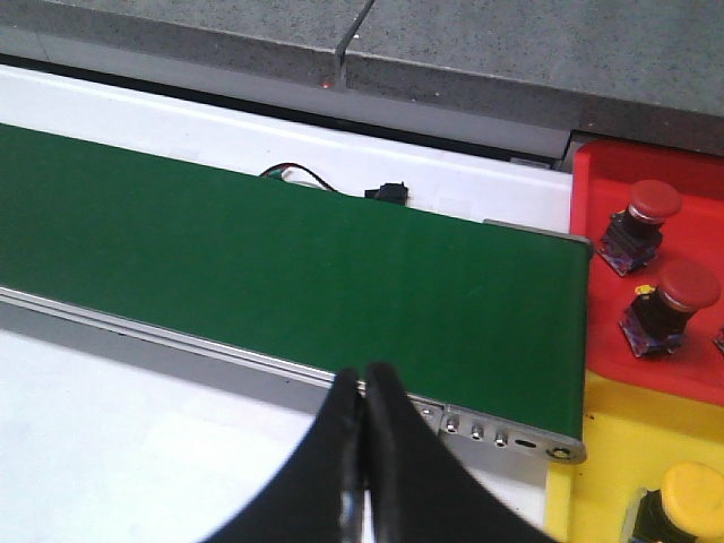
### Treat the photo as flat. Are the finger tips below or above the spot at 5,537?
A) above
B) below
A) above

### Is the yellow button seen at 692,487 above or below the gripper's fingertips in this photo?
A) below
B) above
A) below

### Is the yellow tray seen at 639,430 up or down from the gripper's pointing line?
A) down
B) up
A) down

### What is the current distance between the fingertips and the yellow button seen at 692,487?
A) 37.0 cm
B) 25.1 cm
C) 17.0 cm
B) 25.1 cm

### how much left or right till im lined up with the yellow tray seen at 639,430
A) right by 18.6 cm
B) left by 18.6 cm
A) right by 18.6 cm

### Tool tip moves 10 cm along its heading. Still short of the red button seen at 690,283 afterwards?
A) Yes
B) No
A) Yes

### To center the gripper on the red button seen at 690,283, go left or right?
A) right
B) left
A) right

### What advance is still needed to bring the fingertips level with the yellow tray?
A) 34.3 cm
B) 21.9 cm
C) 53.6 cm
B) 21.9 cm

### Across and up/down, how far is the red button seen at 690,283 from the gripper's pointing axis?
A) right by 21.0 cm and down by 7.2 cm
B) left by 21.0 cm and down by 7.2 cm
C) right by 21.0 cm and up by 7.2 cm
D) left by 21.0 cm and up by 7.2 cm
A) right by 21.0 cm and down by 7.2 cm

